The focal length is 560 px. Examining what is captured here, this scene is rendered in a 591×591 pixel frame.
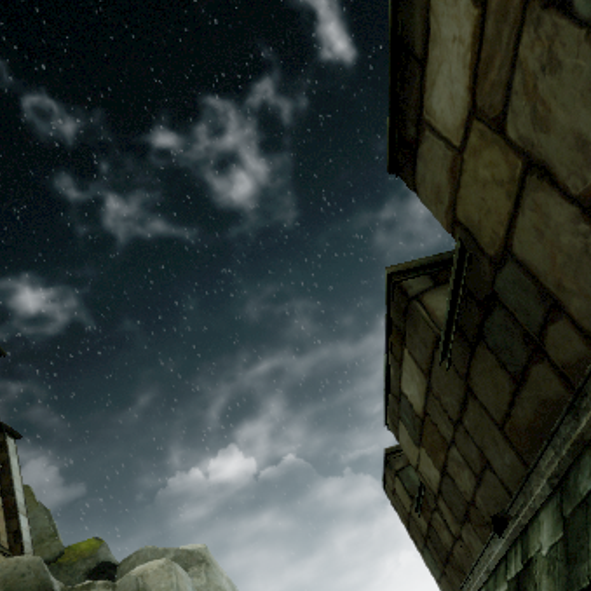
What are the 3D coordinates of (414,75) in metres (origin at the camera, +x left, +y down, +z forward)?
(-0.62, -1.09, 2.88)

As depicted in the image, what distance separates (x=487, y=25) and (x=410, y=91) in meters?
0.77

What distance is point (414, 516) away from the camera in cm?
677

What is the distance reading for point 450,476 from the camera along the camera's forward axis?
15.5ft

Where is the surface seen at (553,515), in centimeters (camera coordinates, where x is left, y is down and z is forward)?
(-123, 104, 244)

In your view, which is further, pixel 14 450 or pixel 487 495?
pixel 14 450

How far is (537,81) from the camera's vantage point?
6.76ft

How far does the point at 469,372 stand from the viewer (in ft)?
11.6

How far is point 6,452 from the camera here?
23.0 m

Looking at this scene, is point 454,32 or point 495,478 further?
point 495,478

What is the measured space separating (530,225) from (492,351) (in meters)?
1.00

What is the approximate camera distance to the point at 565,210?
7.02 ft

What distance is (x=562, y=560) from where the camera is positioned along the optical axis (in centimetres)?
226

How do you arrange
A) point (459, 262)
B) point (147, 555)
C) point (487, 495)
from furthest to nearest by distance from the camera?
point (147, 555)
point (487, 495)
point (459, 262)

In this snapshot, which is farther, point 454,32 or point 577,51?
point 454,32

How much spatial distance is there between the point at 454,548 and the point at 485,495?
6.06ft

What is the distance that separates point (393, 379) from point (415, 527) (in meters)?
2.82

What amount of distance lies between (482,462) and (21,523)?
2195 centimetres

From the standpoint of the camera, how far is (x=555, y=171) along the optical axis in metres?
2.14

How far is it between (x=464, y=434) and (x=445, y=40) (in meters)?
2.72

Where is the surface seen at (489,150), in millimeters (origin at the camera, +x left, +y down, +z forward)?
(-883, -636, 2501)

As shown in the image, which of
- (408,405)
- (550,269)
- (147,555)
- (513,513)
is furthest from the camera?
(147,555)

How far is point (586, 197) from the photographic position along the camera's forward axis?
2.00 meters
